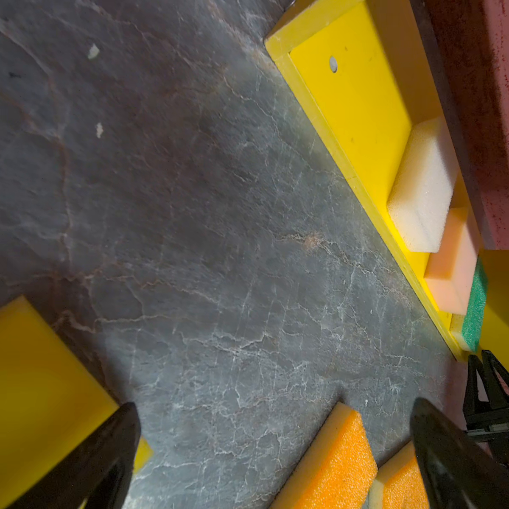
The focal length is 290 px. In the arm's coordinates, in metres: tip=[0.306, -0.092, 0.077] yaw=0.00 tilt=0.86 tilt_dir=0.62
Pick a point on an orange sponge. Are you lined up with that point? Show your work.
Orange sponge: pixel (336, 471)
Where the gripper would land if lowered vertically: (177, 359)
Gap right in the image ≈ 0.108 m
Gap up in the image ≈ -0.097 m
Image right, in the arm's axes = (cos(yaw), sin(yaw)) = (cos(0.00), sin(0.00)) = (1.000, 0.000)
Image up, in the arm's axes = (-sin(yaw), cos(yaw)) = (0.000, 1.000)
Move = gap right × image right + gap up × image up = 0.108 × (1.000, 0.000) + (-0.097) × (0.000, 1.000) = (0.108, -0.097) m
New position = tip + move = (0.306, -0.092) + (0.108, -0.097) = (0.414, -0.189) m
Length of the move = √(0.108² + (-0.097)²) = 0.145 m
Lined up (within 0.02 m)? 0.145 ≥ 0.02, so no
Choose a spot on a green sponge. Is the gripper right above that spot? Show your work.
Green sponge: pixel (466, 325)
Where the gripper would land if lowered vertically: (177, 359)
Gap right in the image ≈ 0.391 m
Gap up in the image ≈ -0.046 m (measured in the arm's xy plane; from this camera angle, the point appears above the landing spot)
Image right, in the arm's axes = (cos(yaw), sin(yaw)) = (cos(0.00), sin(0.00)) = (1.000, 0.000)
Image up, in the arm's axes = (-sin(yaw), cos(yaw)) = (0.000, 1.000)
Move = gap right × image right + gap up × image up = 0.391 × (1.000, 0.000) + (-0.046) × (0.000, 1.000) = (0.391, -0.046) m
New position = tip + move = (0.306, -0.092) + (0.391, -0.046) = (0.697, -0.138) m
Length of the move = √(0.391² + (-0.046)²) = 0.394 m
Lined up (within 0.02 m)? 0.394 ≥ 0.02, so no
